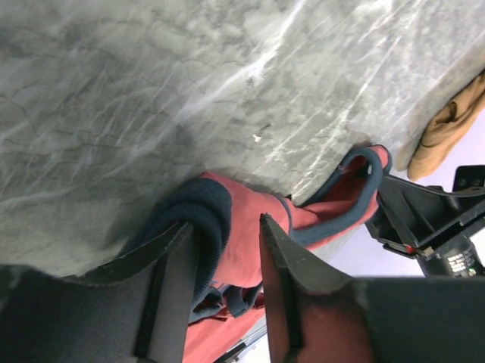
**How far is it from the fingertips to the cloth at 449,126, in m? Reply in plain English.**
Distance from the fingertips to the cloth at 449,126: 0.42 m.

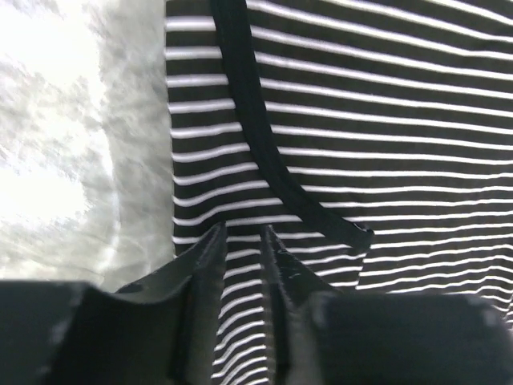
**How far is it from the fingertips to the strap, in m? Reply in plain English.**
Distance from the fingertips to the strap: 0.09 m.

